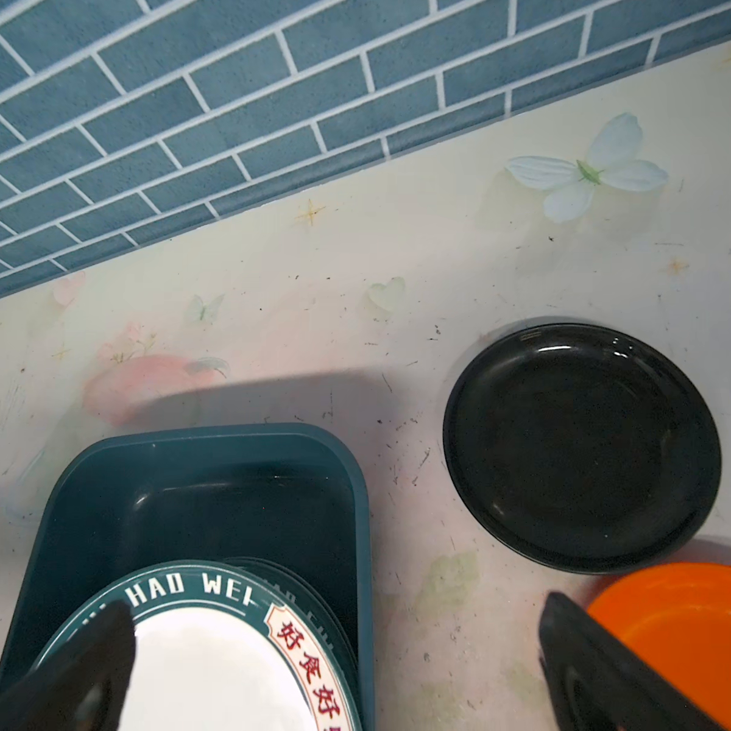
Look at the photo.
Suppose the lettered plate at 236,666 gets bumped rightward in the photo. Does that move it toward the centre?
Yes.
To centre the dark teal plastic bin at 216,493 by trimming the frame, which side should I trim, left or right?
Right.
If the lettered plate at 236,666 is the target, which direction of camera turn would correct the aim, left or right?
Left.
